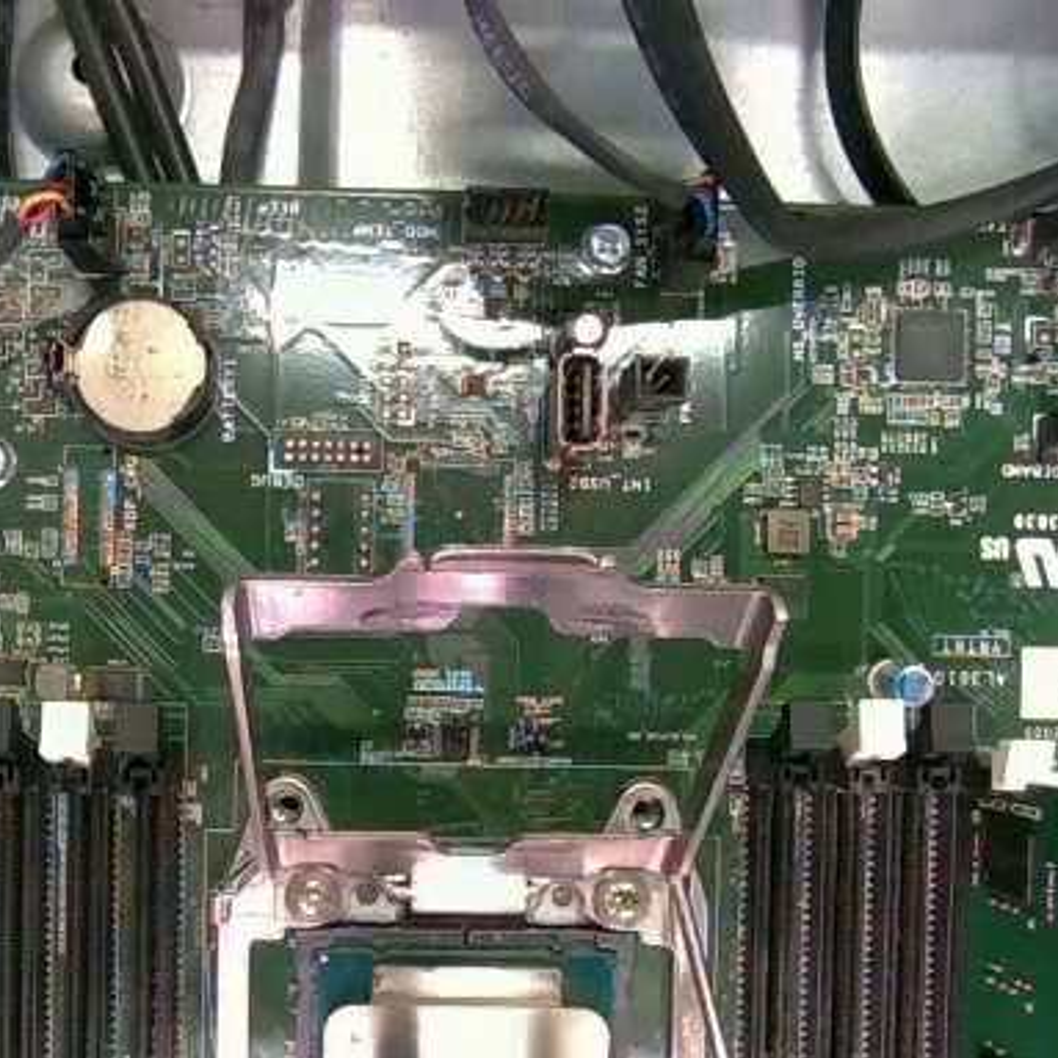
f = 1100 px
- How wide is the chip located at <929, 332>, so I know how far to open the claw? Tell me briefly.
- I'd estimate 0.011 metres.
- Report the point-to-point distance between the chip located at <929, 332> and the green circuit board located at <843, 448>. Tell me briefly.
- That's roughly 0.023 metres.
